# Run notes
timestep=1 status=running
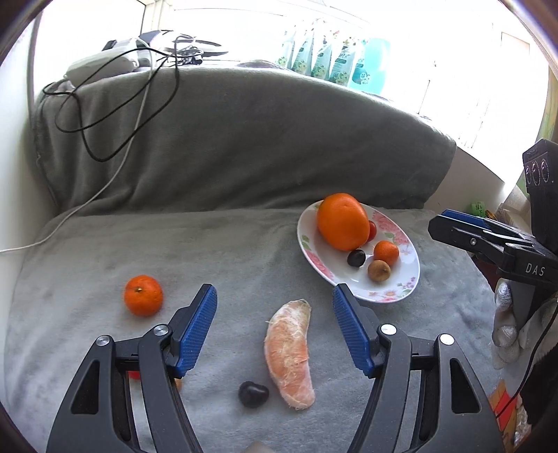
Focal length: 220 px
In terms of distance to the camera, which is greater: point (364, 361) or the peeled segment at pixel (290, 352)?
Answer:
the peeled segment at pixel (290, 352)
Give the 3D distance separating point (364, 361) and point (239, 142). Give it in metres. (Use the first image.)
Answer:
roughly 0.280m
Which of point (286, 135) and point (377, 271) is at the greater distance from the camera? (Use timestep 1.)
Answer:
point (286, 135)
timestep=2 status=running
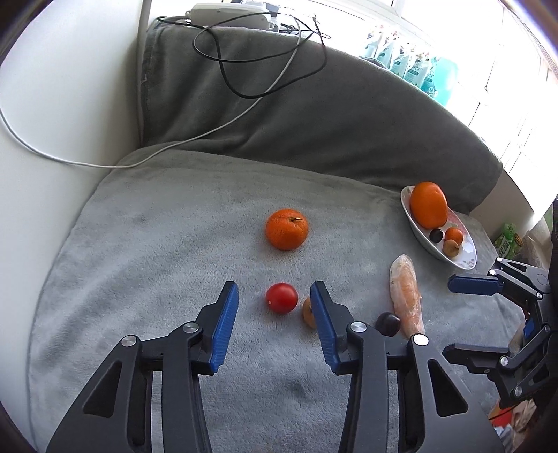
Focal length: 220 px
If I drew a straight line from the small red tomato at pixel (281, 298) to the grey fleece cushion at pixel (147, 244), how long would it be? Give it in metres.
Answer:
roughly 0.131m
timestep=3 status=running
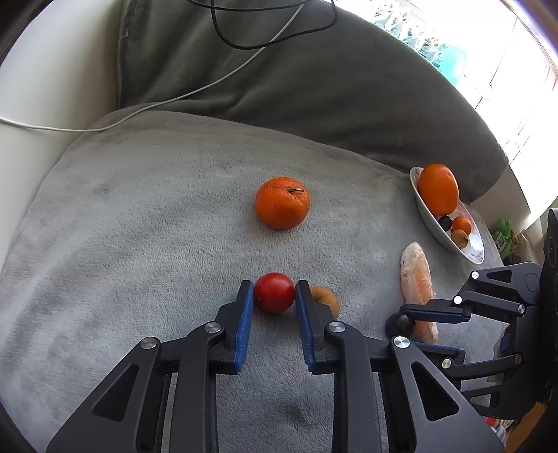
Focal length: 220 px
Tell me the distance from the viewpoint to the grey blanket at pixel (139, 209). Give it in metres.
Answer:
roughly 0.135m
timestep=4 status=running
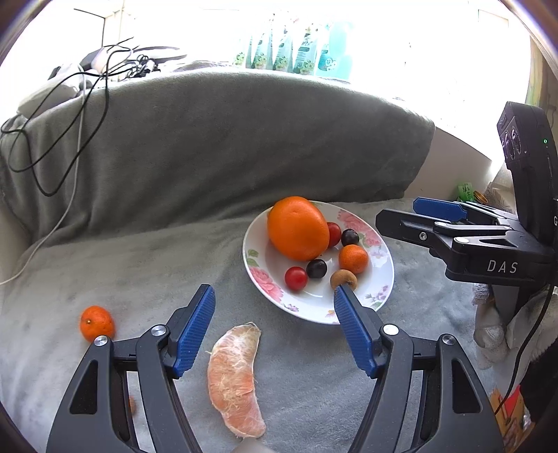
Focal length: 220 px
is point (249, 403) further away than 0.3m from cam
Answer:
no
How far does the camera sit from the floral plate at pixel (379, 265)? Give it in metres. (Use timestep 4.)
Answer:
roughly 0.241m
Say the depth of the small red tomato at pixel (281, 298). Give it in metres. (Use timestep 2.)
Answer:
roughly 0.159m
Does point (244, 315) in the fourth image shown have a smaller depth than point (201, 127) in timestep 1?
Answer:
yes
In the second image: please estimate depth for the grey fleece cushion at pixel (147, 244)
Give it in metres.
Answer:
roughly 0.174m
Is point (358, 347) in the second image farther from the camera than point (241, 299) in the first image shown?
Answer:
no
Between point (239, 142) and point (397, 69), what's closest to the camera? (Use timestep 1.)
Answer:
point (239, 142)
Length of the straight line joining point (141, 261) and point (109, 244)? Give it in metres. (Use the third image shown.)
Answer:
roughly 0.029m
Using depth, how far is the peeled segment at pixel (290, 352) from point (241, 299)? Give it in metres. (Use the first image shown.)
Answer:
roughly 0.076m
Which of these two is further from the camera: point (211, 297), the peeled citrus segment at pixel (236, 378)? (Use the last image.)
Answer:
the peeled citrus segment at pixel (236, 378)
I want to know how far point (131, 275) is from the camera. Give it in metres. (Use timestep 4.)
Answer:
roughly 0.206m
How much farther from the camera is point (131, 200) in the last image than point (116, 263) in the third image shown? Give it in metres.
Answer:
0.144m
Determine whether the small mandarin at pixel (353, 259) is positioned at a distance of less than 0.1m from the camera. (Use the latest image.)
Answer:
no
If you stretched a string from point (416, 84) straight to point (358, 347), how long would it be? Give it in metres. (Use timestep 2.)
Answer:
roughly 0.849m
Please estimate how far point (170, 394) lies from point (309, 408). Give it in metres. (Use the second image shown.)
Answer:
roughly 0.121m
